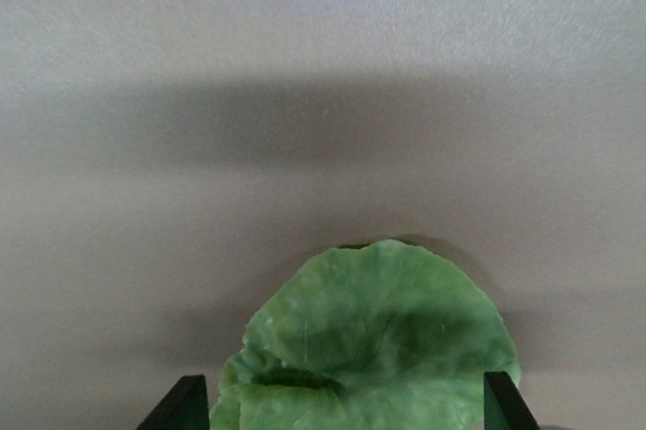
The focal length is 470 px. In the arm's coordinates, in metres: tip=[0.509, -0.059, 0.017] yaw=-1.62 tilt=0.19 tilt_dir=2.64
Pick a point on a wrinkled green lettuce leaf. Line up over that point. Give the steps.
Wrinkled green lettuce leaf: pixel (367, 396)
Where the gripper would land: (353, 348)
Offset right in the picture ≈ 0.004 m
Offset up in the picture ≈ -0.023 m
Picture right, in the arm's axes = (cos(yaw), sin(yaw)) = (cos(-1.62), sin(-1.62)) = (-0.049, -0.999)
Picture up, in the arm's axes = (-sin(yaw), cos(yaw)) = (0.999, -0.049)
Move = offset right × picture right + offset up × picture up = 0.004 × (-0.049, -0.999) + (-0.023) × (0.999, -0.049) = (-0.023, -0.003) m
Goal = tip + move = (0.509, -0.059) + (-0.023, -0.003) = (0.486, -0.062) m
Distance to move = √((-0.023)² + (-0.003)²) = 0.023 m
Lined up before moving (within 0.02 m)? 0.023 ≥ 0.02, so no
